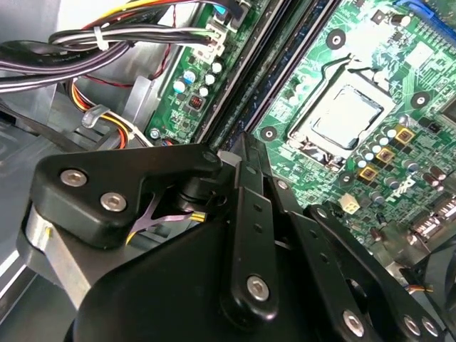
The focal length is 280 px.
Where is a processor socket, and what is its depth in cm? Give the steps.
Position in the image: (345, 108)
Edges: (319, 161), (368, 70)
Size in the image = sqrt((368 - 319)**2 + (161 - 70)**2) = 103 px
Actual size ~ 7.2 cm
Depth = focal length * actual size / size in the image = 280 * 7.2 / 103 = 19.6 cm
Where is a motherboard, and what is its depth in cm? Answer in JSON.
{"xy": [357, 130], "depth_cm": 20.1}
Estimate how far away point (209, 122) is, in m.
0.189
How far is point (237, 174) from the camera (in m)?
0.117
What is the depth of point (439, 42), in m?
0.176
